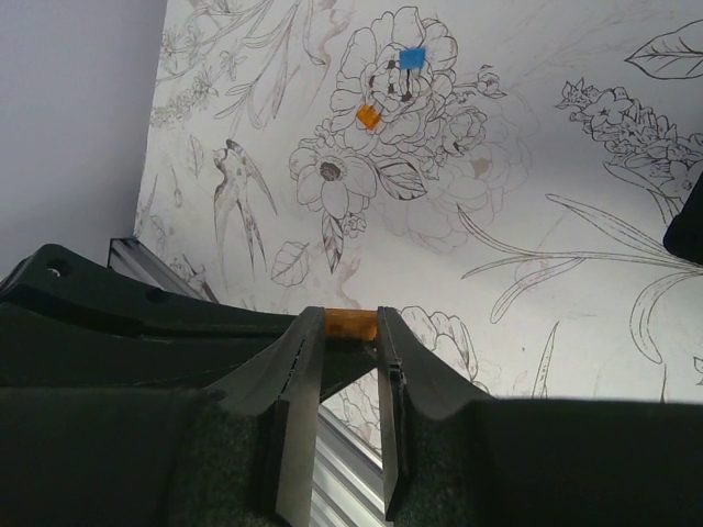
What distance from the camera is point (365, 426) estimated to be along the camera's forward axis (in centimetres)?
34.2

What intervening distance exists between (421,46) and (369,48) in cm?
4.6

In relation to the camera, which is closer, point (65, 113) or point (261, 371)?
point (261, 371)

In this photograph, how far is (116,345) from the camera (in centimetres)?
13.9

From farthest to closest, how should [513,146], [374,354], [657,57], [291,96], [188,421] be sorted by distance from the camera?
1. [291,96]
2. [513,146]
3. [657,57]
4. [374,354]
5. [188,421]

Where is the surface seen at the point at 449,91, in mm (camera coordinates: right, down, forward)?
(62, -114, 281)

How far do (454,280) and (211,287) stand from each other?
293mm

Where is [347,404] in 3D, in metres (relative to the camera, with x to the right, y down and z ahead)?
(-0.006, 0.113, 0.352)

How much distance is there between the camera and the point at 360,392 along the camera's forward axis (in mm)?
343

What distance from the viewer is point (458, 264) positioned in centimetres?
28.3

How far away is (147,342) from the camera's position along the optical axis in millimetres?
144

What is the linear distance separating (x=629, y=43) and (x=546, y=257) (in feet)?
0.381

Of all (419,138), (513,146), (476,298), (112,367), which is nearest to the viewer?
(112,367)

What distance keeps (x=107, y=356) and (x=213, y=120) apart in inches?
14.78

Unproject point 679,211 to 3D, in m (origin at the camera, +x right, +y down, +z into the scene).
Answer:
(0.157, -0.027, 0.207)

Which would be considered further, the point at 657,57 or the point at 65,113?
the point at 65,113

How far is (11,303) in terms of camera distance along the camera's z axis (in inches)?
5.12

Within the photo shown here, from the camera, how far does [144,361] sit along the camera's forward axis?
0.453 ft

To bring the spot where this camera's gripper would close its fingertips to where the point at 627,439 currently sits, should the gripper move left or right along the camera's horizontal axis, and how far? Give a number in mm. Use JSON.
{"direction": "right", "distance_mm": 26}

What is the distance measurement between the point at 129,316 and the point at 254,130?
0.994 feet

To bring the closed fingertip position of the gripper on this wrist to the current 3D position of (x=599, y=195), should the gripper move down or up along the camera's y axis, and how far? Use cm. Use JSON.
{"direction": "up", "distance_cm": 5.5}

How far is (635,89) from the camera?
0.216m

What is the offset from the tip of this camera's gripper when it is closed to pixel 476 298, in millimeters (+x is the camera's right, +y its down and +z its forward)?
(83, 3, 128)

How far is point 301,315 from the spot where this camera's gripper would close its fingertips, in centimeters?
2.0

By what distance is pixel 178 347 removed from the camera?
0.145 m

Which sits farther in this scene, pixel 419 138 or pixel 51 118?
pixel 51 118

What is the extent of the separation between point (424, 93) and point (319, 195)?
11.9 cm
